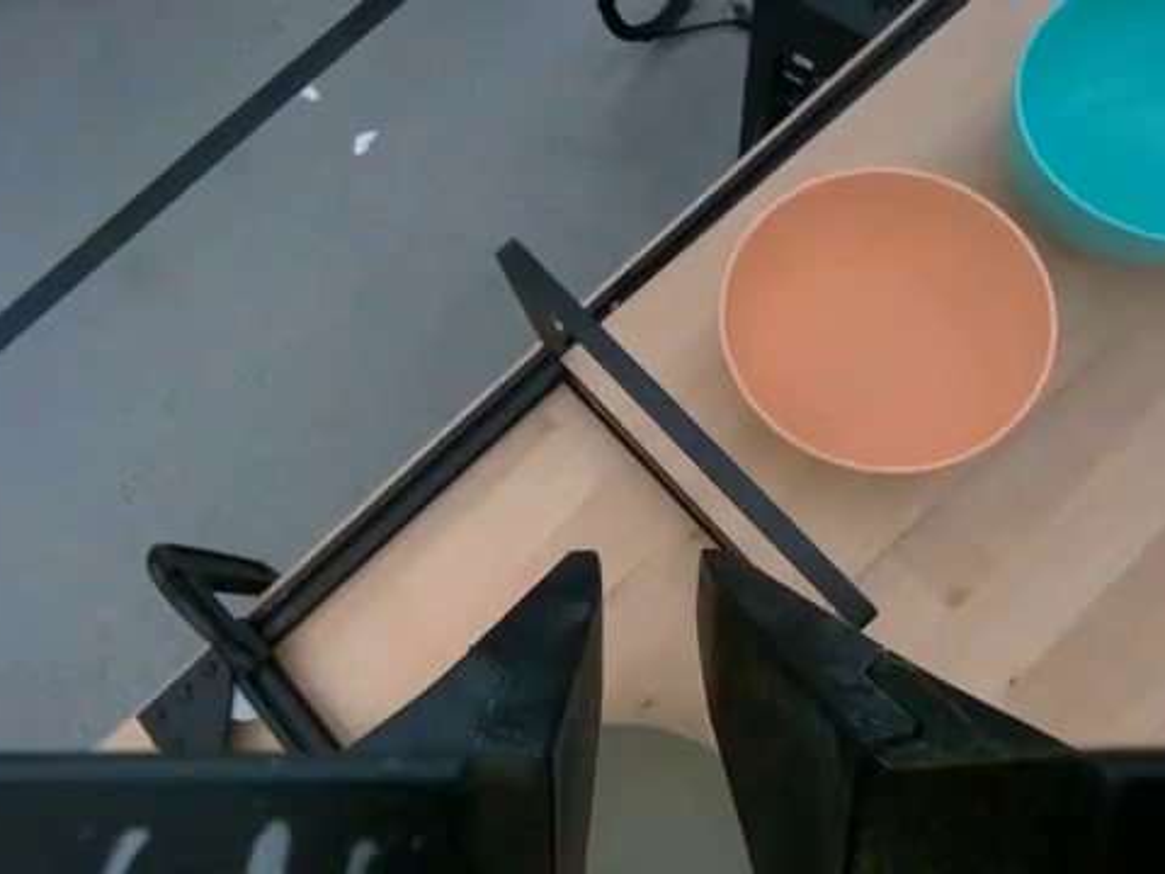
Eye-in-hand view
I'm wondering whether the orange bowl is less wide than 0.27 meters.
Answer:
Yes
